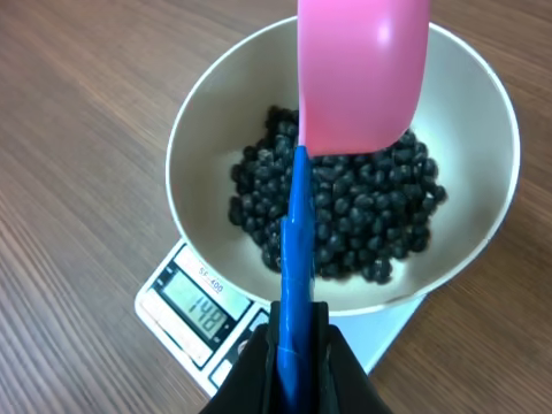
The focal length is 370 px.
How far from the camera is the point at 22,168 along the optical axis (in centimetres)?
36.6

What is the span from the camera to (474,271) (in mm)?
233

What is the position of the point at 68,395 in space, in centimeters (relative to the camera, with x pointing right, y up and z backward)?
(-14.6, -13.3, -27.1)

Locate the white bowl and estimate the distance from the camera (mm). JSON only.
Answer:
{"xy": [488, 115], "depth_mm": 173}

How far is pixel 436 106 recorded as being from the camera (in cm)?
20.9

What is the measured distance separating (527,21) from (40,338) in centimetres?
46.2

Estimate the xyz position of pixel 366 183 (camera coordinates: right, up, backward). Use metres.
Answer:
(0.052, 0.014, -0.212)

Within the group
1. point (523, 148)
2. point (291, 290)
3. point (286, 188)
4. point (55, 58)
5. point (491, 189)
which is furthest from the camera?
point (55, 58)

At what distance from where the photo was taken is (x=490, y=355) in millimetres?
213

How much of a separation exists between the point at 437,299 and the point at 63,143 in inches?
13.90

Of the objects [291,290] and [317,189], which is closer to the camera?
[291,290]

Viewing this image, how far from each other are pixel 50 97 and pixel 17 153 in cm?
6.7

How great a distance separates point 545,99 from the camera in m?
0.263

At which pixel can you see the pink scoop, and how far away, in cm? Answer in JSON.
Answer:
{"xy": [360, 75], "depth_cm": 10.7}

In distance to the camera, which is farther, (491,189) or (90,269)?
(90,269)

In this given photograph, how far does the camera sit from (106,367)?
27.2 cm

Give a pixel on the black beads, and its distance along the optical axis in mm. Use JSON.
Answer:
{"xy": [338, 219], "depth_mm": 205}

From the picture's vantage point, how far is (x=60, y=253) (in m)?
0.318

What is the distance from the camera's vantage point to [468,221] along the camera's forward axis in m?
0.175

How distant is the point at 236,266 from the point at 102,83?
28.8cm
